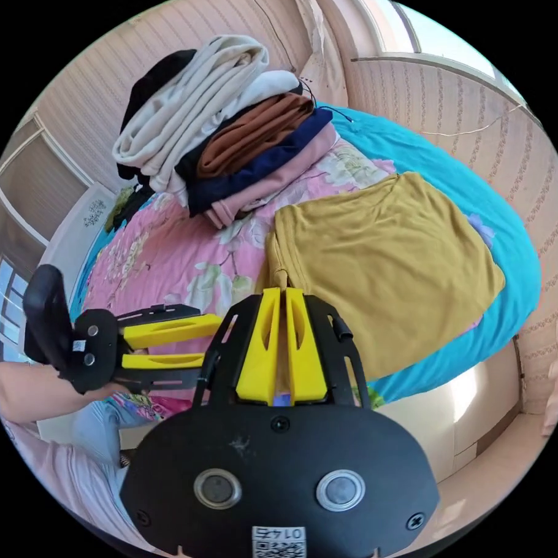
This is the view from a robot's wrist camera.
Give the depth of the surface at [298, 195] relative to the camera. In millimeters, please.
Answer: 458 mm
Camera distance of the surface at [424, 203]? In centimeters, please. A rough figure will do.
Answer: 29 cm
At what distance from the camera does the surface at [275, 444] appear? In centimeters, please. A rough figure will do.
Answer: 4 cm
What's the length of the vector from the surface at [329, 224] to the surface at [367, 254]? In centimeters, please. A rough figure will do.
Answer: 11 cm
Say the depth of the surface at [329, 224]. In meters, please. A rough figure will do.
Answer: 0.35 m
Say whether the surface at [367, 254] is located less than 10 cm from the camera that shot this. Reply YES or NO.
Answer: NO
